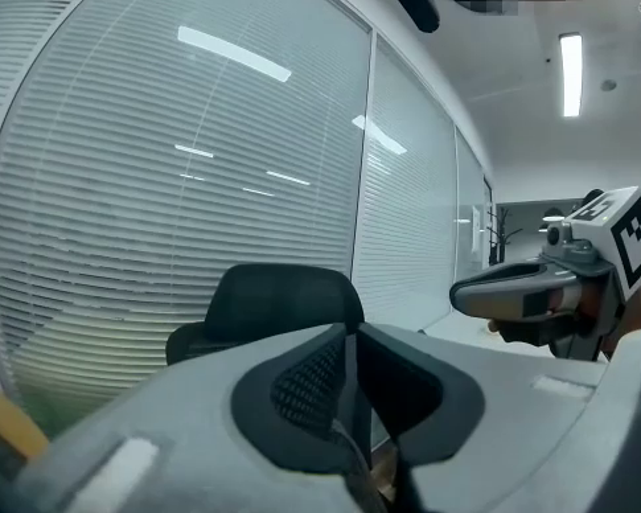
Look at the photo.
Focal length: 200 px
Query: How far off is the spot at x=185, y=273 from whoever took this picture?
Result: 43.3 centimeters.
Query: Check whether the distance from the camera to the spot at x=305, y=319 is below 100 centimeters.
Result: Yes.
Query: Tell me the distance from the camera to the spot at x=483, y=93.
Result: 138.0 centimeters.
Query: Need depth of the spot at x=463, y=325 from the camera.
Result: 105.3 centimeters.
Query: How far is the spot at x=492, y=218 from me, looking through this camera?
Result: 235.0 centimeters.
